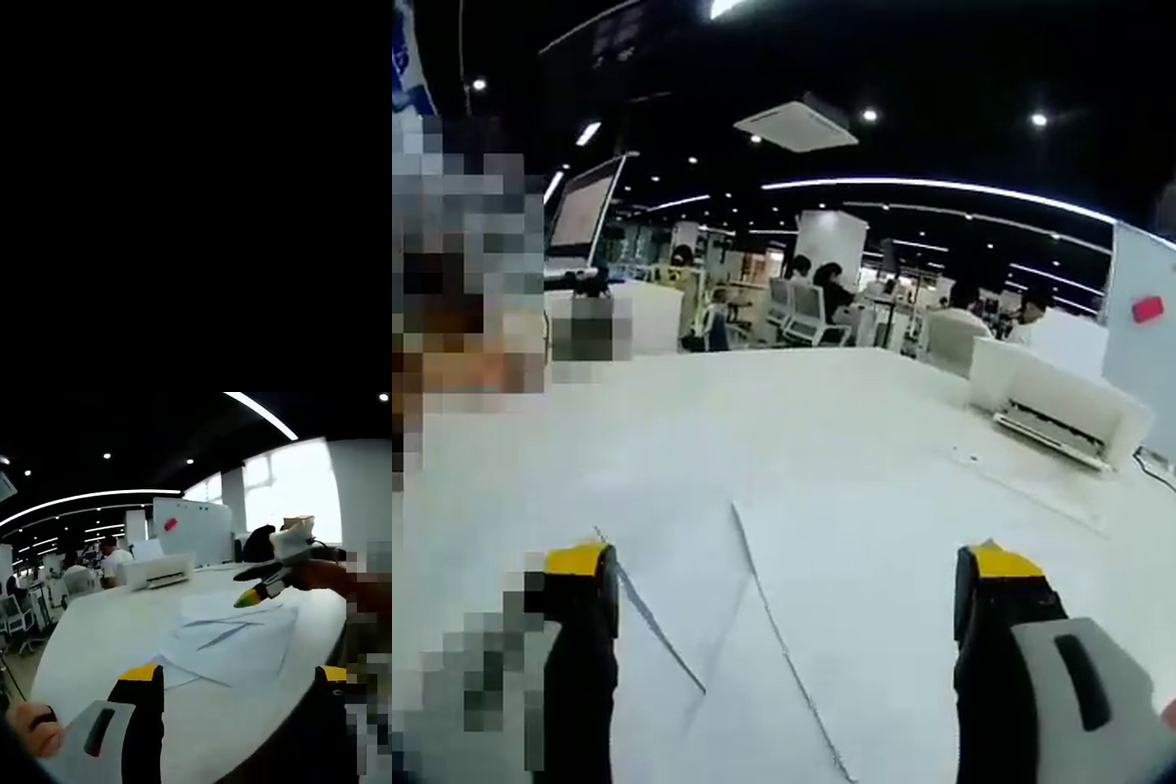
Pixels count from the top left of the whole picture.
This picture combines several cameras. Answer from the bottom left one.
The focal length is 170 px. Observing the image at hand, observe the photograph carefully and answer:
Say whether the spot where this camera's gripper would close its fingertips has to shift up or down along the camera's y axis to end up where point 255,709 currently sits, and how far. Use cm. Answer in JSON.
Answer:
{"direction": "down", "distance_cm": 8.8}

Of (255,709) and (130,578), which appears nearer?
(255,709)

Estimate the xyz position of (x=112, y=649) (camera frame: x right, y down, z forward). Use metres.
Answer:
(-0.190, 0.130, 0.330)

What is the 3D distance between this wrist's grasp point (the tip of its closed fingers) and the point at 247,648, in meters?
0.177

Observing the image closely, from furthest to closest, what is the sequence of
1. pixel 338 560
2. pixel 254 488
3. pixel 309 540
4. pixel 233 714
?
1. pixel 254 488
2. pixel 338 560
3. pixel 309 540
4. pixel 233 714

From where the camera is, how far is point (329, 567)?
268 mm

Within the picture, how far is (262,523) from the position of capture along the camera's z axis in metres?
2.821

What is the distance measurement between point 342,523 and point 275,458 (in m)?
1.725

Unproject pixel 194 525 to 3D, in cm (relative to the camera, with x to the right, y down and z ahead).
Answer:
(-2.7, -54.8, 146.0)

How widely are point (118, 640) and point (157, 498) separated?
3.834ft

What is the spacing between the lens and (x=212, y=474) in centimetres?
359.5

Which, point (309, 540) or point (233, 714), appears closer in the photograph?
point (233, 714)

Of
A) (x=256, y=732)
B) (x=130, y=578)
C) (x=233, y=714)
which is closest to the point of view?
(x=256, y=732)

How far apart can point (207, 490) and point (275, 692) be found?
4.538 m

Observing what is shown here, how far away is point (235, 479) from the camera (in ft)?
10.099

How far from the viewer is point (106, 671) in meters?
0.254

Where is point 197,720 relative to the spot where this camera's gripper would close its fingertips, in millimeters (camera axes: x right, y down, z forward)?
(-33, 97, 31)

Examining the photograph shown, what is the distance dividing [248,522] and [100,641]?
329.4 centimetres

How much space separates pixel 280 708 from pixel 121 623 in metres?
0.456

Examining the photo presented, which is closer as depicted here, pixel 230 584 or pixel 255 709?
pixel 255 709

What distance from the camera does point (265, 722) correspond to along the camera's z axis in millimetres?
131

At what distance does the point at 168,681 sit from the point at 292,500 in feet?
9.790

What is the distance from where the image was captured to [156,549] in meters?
1.204

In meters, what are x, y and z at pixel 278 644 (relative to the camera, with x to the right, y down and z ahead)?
(0.142, 0.100, 0.267)

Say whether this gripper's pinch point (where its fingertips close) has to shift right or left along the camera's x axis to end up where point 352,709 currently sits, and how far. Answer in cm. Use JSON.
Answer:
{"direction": "right", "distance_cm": 3.6}

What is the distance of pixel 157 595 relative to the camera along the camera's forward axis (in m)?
0.736

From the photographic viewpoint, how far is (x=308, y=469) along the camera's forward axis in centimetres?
180.9
